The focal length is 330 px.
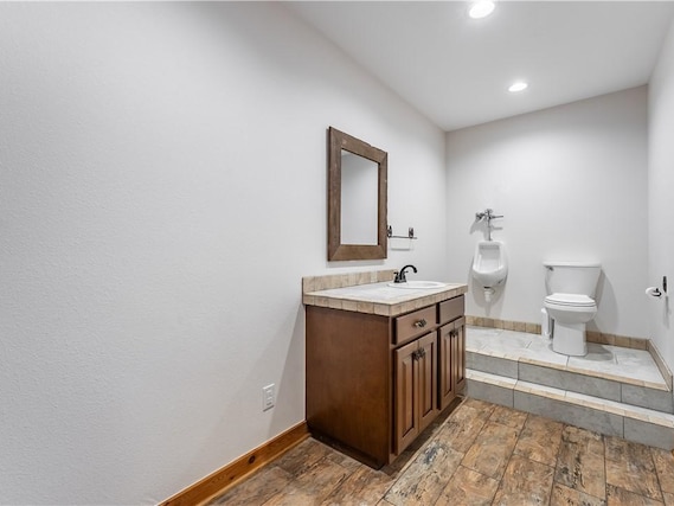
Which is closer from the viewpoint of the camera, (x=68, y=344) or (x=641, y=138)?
(x=68, y=344)

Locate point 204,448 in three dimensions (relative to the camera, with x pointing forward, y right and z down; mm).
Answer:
(1395, -582, 853)

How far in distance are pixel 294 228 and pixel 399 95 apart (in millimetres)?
1788

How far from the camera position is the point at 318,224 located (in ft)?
6.57

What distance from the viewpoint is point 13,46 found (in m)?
0.93

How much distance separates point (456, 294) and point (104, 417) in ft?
6.64

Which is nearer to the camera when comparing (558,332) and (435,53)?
(435,53)

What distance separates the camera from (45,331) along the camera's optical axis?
3.22ft

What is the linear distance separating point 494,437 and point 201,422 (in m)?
1.62

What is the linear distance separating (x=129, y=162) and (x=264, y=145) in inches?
26.5

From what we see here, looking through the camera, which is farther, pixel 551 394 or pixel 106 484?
pixel 551 394

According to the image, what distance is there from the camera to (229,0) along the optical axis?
59.0 inches

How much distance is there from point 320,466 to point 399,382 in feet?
1.92

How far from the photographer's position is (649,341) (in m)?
2.78

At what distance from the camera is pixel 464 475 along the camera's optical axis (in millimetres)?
1589

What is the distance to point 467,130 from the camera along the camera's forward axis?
3.67 meters

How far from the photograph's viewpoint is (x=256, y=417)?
1616 mm

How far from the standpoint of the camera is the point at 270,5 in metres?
1.70

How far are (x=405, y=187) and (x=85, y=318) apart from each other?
2.56 meters

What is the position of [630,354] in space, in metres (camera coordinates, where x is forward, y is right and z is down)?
(2.70, 2.33, 0.81)

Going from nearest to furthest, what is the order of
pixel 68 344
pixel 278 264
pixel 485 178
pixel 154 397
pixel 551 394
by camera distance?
1. pixel 68 344
2. pixel 154 397
3. pixel 278 264
4. pixel 551 394
5. pixel 485 178

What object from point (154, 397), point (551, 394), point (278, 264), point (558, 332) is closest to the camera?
point (154, 397)

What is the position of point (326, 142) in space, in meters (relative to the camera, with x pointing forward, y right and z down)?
(2.06, -0.07, -0.70)
